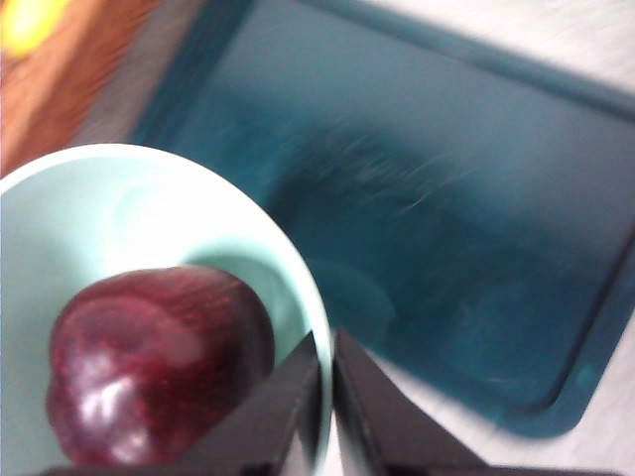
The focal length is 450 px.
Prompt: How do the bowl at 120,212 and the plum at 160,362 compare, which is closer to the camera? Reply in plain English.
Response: For the bowl at 120,212 versus the plum at 160,362, closer to the camera is the plum.

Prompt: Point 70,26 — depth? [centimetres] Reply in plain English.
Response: The distance from the camera to point 70,26 is 20.8 centimetres.

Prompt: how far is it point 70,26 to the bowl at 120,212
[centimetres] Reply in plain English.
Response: The 3D distance between point 70,26 and the bowl at 120,212 comes to 11.7 centimetres.

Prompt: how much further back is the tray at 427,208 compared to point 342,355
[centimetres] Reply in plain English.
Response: Taking point 342,355 as the reference, the tray at 427,208 is farther away by 11.7 centimetres.

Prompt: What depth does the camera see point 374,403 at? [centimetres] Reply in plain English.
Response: Relative to the camera, point 374,403 sits at a depth of 8.2 centimetres.

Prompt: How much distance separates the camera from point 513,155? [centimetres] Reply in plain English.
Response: Seen from the camera, point 513,155 lies at a depth of 21.6 centimetres.

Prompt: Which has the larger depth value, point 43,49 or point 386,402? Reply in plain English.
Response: Of point 43,49 and point 386,402, the one farther from the camera is point 43,49.

